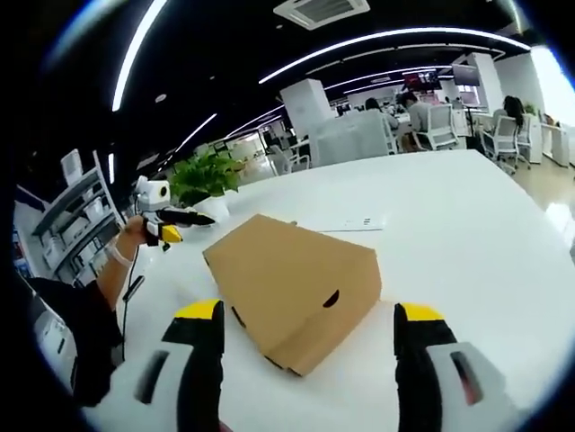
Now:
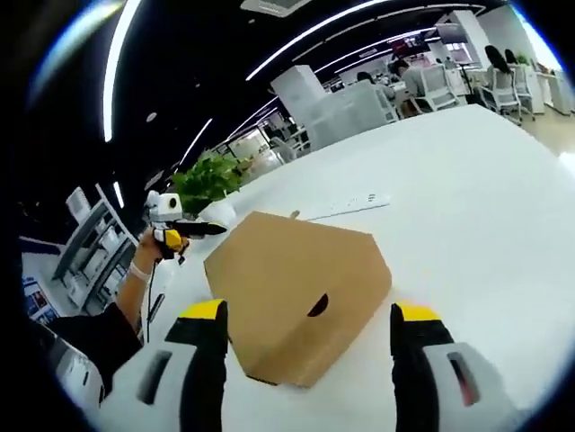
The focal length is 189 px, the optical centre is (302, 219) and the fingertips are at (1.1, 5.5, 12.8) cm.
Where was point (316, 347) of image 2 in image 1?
[315, 341]
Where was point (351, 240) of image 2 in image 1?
[355, 253]
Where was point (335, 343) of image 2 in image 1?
[332, 339]
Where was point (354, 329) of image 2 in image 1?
[347, 330]
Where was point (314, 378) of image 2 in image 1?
[306, 370]
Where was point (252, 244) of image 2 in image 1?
[260, 243]
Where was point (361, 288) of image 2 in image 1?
[360, 293]
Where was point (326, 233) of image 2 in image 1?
[331, 244]
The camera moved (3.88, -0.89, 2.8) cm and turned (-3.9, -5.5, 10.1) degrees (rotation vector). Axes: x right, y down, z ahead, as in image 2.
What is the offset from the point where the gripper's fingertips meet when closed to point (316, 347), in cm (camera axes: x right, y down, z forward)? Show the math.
In image 1: (315, 341)
Lens distortion: too large to triangulate
Estimated depth ≈ 13.4 cm
Right of the camera ≈ 1.2 cm
Down from the camera ≈ 10.9 cm
From the fingertips = (right, down, depth) - fingertips = (1.2, 10.9, 13.4) - (1.1, 5.5, 12.8) = (0.1, 5.4, 0.6) cm
If I closed now, would that point be between the fingertips? no
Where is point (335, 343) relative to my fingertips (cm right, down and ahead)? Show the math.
In image 1: (332, 339)
Lens distortion: too large to triangulate
Estimated depth ≈ 14.8 cm
Right of the camera ≈ 3.1 cm
Down from the camera ≈ 11.6 cm
From the fingertips = (right, down, depth) - fingertips = (3.1, 11.6, 14.8) - (1.1, 5.5, 12.8) = (2.0, 6.1, 2.0) cm
If I closed now, would that point be between the fingertips? no
